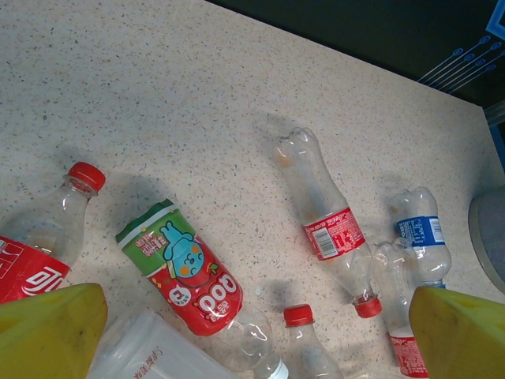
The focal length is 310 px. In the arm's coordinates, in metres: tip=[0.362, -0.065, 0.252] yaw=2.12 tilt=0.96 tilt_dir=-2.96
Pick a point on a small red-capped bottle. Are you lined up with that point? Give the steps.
Small red-capped bottle: pixel (41, 236)
Spot straight below the gripper: (152, 311)
Gap right in the image ≈ -0.089 m
Gap up in the image ≈ 0.051 m
Image right, in the arm's axes = (cos(yaw), sin(yaw)) = (cos(2.12), sin(2.12)) = (-0.522, 0.853)
Image up, in the arm's axes = (-sin(yaw), cos(yaw)) = (-0.853, -0.522)
Move = gap right · image right + gap up · image up = -0.089 · (-0.522, 0.853) + 0.051 · (-0.853, -0.522) = (0.003, -0.103) m
Target = tip + move = (0.362, -0.065) + (0.003, -0.103) = (0.365, -0.168) m
Distance to move = √(0.003² + (-0.103)²) = 0.103 m
Lined up (within 0.02 m)? 0.103 ≥ 0.02, so no
